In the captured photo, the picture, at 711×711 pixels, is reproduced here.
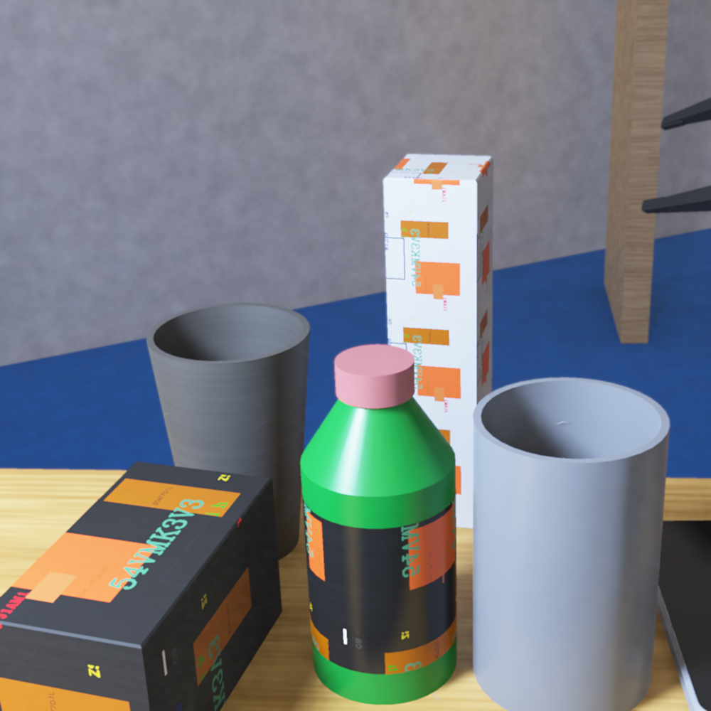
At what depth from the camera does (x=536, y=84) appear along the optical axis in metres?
3.394

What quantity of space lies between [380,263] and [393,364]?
9.673 ft

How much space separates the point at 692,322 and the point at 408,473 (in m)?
2.809

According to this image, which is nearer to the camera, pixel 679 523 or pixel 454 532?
pixel 454 532

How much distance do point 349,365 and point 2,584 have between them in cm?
22.8

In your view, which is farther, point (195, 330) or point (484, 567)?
point (195, 330)

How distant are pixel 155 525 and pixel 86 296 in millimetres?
2656

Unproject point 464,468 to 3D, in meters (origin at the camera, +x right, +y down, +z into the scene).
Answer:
(0.053, 0.055, 0.580)

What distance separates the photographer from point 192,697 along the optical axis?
44.6cm

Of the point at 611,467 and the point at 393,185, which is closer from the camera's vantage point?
the point at 611,467

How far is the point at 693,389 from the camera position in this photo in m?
2.734

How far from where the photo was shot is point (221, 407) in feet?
1.723

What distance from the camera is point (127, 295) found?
10.160ft

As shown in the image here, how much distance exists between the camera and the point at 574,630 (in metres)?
0.442

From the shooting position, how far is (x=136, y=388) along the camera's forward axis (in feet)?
9.384

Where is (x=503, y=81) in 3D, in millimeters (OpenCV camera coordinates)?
(412, -766, 3346)

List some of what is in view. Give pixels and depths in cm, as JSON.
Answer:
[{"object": "mug", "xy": [567, 543], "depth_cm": 42.8}, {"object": "cup", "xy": [237, 397], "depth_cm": 52.3}]

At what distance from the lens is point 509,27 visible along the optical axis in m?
3.296
